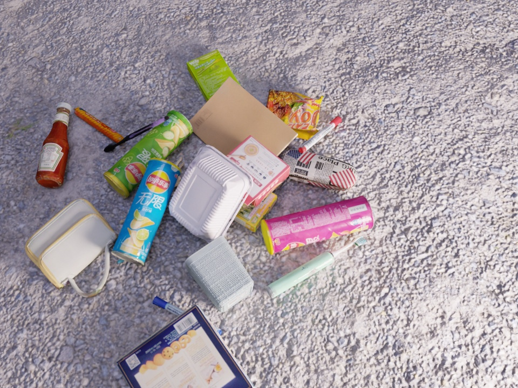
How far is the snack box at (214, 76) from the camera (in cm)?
117.5
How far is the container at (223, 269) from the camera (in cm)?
94.3
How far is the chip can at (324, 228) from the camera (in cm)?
98.1
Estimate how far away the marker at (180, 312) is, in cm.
94.9
